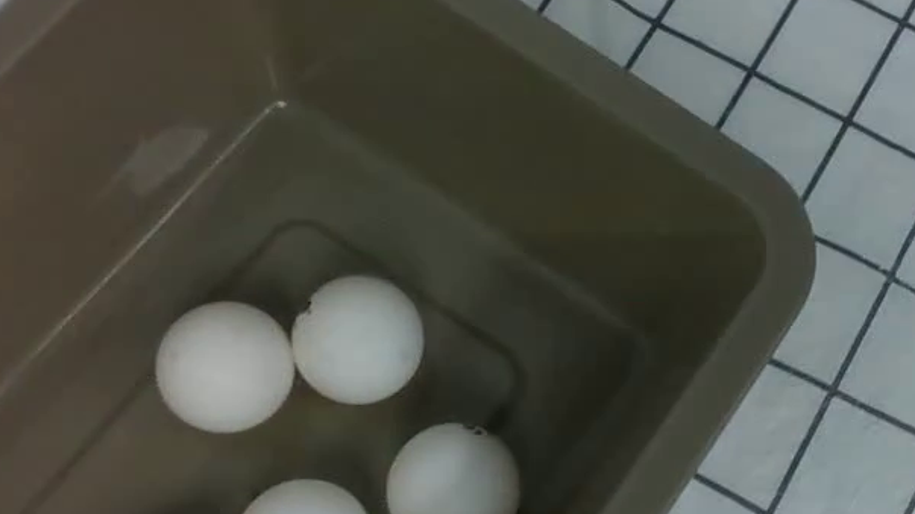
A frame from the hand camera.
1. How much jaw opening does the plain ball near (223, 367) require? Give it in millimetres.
39
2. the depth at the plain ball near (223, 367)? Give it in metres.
0.400
